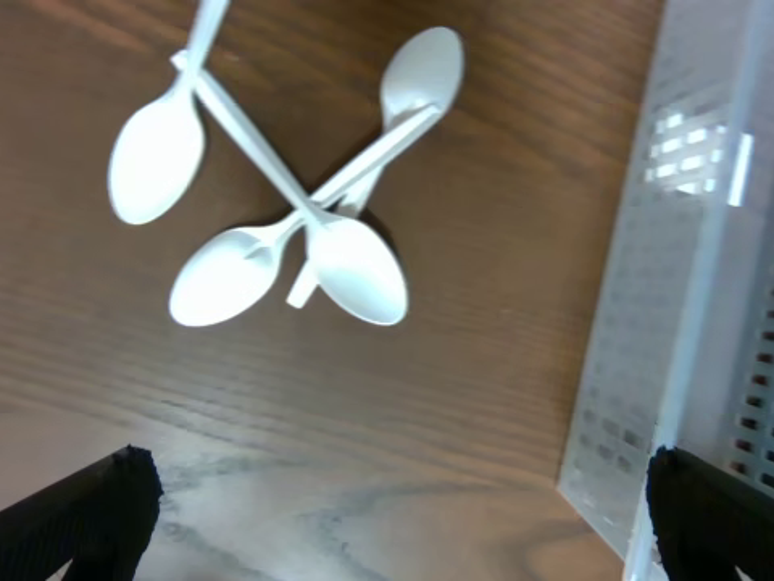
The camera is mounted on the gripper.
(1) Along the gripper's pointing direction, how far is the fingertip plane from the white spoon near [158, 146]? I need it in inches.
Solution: 7.0 in in the pointing direction.
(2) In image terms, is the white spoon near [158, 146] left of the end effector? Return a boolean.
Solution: True
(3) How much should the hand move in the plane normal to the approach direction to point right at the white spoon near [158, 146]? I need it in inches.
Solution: You'd move 4.4 in left and 1.0 in up.
